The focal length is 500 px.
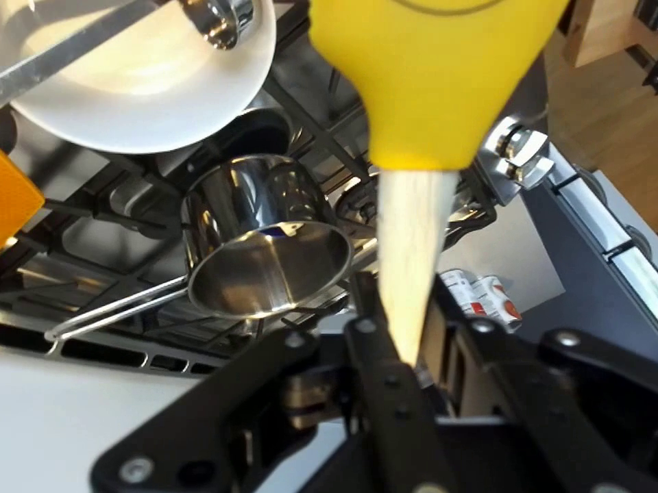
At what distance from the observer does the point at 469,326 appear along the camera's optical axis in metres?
0.128

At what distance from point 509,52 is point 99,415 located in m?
0.741

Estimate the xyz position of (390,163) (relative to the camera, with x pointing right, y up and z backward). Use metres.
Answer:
(0.016, 0.022, -0.137)

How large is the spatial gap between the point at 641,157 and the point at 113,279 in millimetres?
3106

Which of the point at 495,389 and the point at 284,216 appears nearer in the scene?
the point at 495,389

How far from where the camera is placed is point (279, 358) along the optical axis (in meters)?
0.112

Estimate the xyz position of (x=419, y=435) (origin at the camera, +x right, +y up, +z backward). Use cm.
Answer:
(1.5, -3.0, -8.2)

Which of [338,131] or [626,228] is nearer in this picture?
[338,131]

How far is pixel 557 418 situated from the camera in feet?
0.292

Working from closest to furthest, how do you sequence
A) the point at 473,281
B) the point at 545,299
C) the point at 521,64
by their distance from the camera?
the point at 521,64
the point at 473,281
the point at 545,299

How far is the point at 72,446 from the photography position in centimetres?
64.4

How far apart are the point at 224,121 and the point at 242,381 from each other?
311 mm

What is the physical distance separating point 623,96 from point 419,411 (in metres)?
2.767

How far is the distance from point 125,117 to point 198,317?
0.464 meters

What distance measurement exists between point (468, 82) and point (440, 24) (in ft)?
0.051

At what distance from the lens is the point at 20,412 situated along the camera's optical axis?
608 millimetres

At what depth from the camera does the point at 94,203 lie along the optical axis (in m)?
0.530

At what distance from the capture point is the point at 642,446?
0.107 meters

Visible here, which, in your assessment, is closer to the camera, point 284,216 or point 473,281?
point 284,216

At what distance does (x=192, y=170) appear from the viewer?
0.546 metres

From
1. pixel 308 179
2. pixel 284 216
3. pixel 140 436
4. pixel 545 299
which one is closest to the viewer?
pixel 140 436

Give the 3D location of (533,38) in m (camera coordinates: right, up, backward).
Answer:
(0.048, 0.049, -0.122)

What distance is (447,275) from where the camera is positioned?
3.306ft
